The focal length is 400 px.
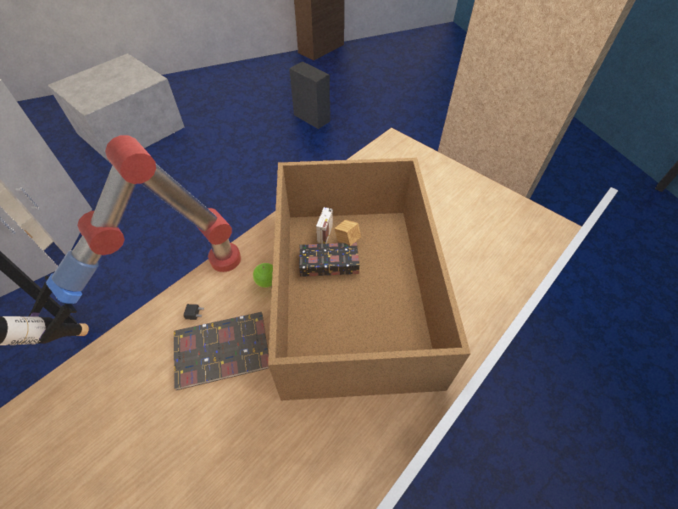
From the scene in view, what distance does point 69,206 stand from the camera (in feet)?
7.78

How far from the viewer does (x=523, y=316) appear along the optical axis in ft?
2.97

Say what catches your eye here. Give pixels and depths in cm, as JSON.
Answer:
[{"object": "box", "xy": [325, 226], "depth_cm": 117.6}, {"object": "charger", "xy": [192, 311], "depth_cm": 106.8}, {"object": "bottle", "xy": [35, 330], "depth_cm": 87.8}, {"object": "block", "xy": [347, 232], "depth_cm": 115.9}]

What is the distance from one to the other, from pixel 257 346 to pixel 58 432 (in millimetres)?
475

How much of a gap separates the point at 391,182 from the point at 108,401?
0.94 meters

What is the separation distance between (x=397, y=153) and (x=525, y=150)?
0.85 metres

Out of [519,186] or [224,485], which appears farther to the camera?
[519,186]

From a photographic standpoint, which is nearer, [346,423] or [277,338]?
[277,338]

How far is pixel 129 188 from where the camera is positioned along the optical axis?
2.698 ft

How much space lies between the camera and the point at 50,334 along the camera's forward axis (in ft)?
2.94

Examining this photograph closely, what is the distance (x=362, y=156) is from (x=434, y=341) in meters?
0.78

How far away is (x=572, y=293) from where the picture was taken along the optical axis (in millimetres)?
2218

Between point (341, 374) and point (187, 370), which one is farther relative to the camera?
point (187, 370)

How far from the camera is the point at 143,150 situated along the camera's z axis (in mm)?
793

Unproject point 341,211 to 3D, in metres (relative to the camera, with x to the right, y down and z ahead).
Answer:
(0.010, -0.139, 1.296)

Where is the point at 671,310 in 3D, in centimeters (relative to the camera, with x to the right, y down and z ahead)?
(179.3, 30.4, 215.2)

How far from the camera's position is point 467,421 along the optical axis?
1806 millimetres

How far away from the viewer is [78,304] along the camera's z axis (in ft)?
7.10
